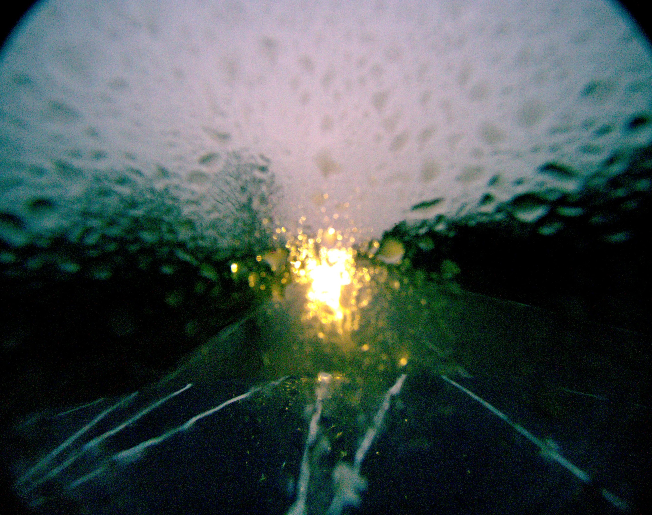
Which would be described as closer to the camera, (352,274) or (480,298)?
(480,298)

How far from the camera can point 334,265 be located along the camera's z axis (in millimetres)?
23702

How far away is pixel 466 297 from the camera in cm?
911

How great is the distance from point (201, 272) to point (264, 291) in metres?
20.1

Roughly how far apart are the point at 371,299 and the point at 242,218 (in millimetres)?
22891

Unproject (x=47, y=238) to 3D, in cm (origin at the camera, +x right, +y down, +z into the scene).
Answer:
(-4799, -376, 3921)

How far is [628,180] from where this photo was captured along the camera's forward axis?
913 centimetres

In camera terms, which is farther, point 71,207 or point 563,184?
point 71,207

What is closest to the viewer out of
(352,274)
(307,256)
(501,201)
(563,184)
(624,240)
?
(624,240)

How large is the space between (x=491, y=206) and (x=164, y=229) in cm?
5060

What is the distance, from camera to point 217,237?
73480 millimetres

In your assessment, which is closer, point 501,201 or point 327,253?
point 501,201

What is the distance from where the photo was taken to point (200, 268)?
31.4 meters

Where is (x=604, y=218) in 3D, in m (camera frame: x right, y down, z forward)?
(12.04, -1.81, 9.96)

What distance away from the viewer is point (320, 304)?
26.5ft

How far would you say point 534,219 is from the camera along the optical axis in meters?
12.2

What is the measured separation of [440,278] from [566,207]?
25.4 ft

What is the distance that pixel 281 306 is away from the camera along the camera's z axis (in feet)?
26.7

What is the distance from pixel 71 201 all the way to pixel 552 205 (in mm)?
63024

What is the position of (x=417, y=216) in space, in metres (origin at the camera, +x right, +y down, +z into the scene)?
(12.20, -5.91, 31.04)

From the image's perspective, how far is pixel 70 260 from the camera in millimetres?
38596

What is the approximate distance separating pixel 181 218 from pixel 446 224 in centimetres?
6648

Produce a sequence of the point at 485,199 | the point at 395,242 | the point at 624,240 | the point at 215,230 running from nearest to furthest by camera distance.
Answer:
the point at 624,240
the point at 485,199
the point at 395,242
the point at 215,230
